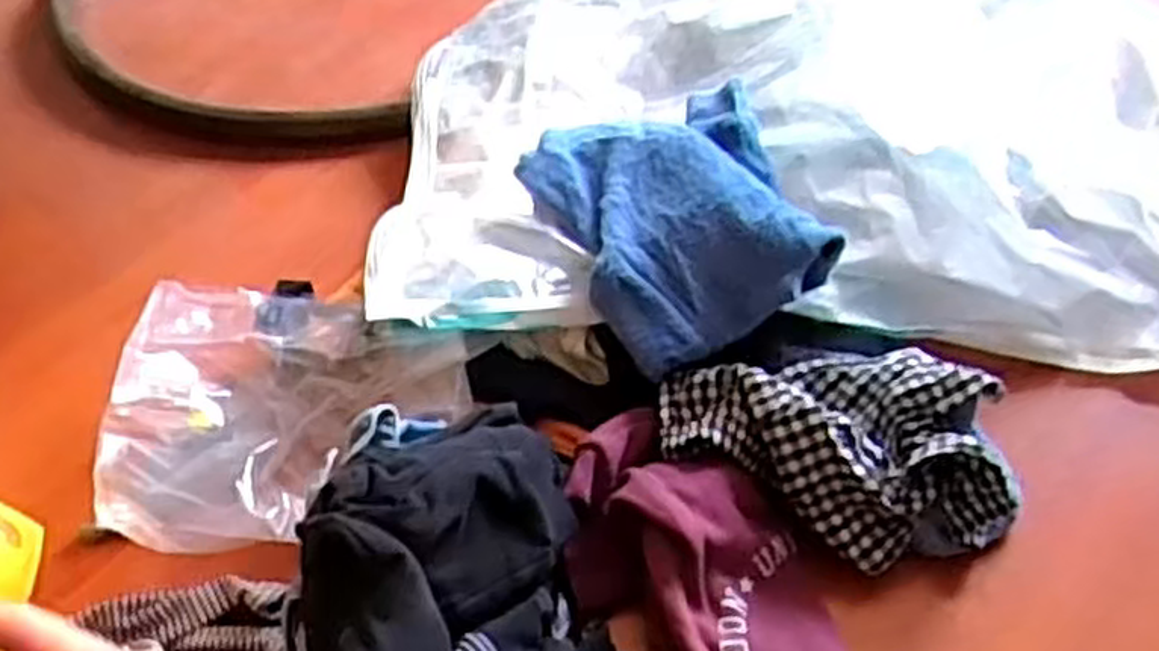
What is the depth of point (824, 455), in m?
0.903
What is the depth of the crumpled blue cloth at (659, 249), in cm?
106.6
